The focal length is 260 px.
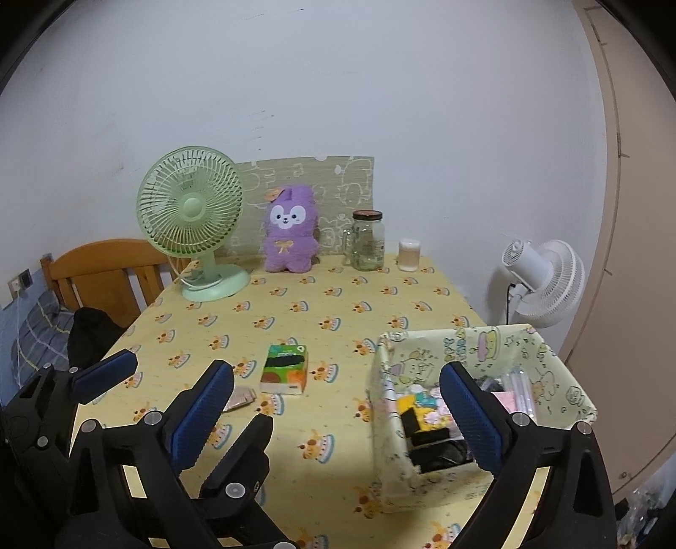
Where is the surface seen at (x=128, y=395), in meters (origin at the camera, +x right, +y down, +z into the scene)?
(-0.305, 0.153, 0.269)

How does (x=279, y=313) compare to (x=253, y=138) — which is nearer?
(x=279, y=313)

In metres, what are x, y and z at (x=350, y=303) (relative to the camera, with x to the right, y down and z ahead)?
(0.027, 0.025, 0.501)

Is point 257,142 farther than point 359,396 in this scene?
Yes

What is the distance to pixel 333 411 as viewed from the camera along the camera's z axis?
0.924 ft

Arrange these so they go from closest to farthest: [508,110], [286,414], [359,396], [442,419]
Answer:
[442,419], [286,414], [359,396], [508,110]

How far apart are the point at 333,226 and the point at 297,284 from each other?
0.22 metres

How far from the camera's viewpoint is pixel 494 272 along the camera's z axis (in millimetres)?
787

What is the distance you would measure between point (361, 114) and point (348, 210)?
0.889ft

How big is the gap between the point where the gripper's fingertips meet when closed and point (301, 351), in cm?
22.2

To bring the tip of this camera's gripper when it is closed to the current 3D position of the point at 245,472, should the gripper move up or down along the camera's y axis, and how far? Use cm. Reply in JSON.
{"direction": "down", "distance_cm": 2.9}

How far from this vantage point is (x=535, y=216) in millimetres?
692

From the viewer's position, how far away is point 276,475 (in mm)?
206

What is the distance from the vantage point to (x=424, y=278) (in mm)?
595

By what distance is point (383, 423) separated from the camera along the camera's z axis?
18.0 cm

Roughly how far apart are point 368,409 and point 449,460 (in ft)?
0.43

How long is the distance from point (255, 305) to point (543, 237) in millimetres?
988

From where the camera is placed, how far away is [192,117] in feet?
1.73

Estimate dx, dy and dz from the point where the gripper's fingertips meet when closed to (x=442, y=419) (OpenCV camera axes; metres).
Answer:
(0.087, 0.071, 0.056)

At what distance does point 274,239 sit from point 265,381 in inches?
15.71

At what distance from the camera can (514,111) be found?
530 millimetres

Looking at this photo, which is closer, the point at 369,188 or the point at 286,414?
the point at 286,414

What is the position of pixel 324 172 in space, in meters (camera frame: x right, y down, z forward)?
(-0.031, -0.314, 0.638)

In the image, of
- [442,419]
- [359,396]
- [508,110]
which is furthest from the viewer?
[508,110]

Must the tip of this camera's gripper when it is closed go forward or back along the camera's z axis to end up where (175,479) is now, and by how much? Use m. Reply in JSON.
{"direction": "back", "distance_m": 0.086}

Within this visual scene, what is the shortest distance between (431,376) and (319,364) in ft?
0.51

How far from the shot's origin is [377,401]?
215mm
